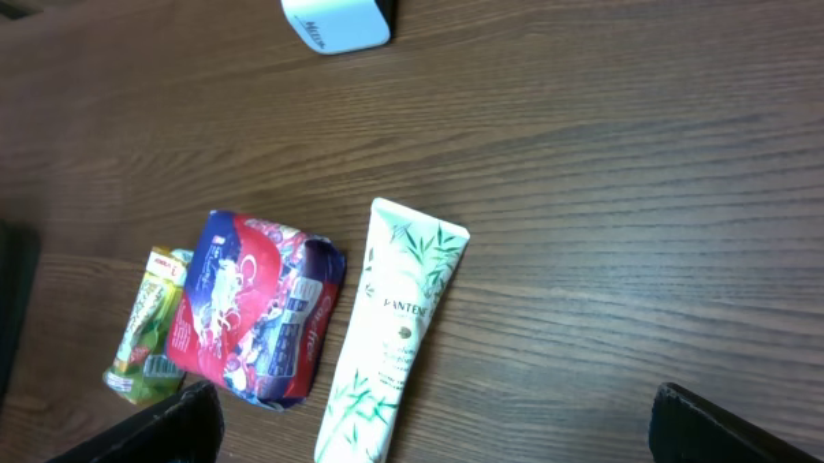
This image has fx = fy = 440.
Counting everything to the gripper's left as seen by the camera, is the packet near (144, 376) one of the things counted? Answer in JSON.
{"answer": "yes"}
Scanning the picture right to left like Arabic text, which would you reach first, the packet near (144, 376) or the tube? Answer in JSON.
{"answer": "the tube"}
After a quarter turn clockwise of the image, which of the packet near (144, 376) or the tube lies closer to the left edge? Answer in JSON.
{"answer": "the packet"}
